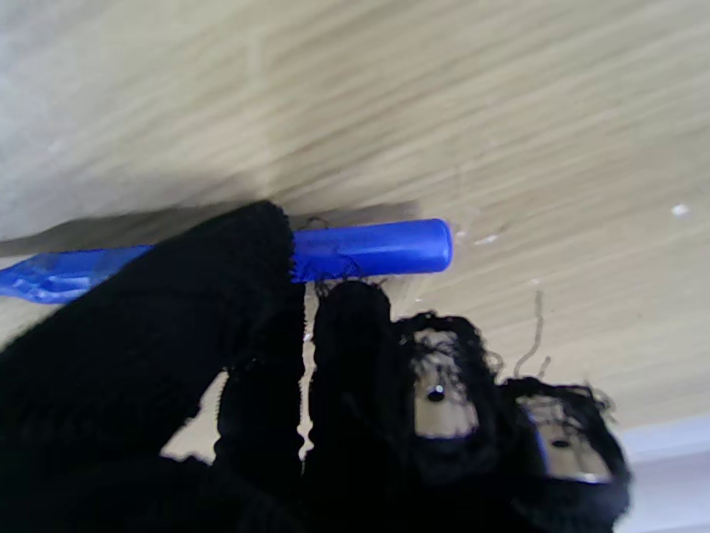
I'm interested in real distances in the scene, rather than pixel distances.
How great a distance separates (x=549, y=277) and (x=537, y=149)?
6.4 cm

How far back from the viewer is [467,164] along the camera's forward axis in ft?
0.33

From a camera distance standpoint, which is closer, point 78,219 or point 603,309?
point 78,219

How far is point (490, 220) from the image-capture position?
0.389ft

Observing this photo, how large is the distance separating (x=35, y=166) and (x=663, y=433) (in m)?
0.51

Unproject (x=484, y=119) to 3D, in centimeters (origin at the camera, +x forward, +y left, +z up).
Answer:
(9.1, -2.9, 3.2)

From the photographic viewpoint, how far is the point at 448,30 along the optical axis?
0.07 metres

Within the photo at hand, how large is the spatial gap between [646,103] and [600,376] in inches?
8.15

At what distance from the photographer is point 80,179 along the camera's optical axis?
9.2 cm

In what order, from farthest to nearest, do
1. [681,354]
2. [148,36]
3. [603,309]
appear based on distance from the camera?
1. [681,354]
2. [603,309]
3. [148,36]

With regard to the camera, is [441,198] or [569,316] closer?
[441,198]

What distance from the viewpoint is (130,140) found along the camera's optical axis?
0.282ft

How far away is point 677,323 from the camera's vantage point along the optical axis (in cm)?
19.4

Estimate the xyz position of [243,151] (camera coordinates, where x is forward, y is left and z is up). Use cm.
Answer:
(9.1, 2.5, 2.6)

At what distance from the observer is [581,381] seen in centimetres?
25.3

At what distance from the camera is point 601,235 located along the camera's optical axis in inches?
5.12

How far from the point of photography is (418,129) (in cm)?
9.1

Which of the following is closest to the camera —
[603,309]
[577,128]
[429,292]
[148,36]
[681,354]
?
[148,36]

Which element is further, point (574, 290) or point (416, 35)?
point (574, 290)

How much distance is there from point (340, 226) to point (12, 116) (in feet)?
0.24

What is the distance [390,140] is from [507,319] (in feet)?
0.36

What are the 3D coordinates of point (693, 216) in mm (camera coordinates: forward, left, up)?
(128, -107, 16)

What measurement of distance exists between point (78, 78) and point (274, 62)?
36 mm
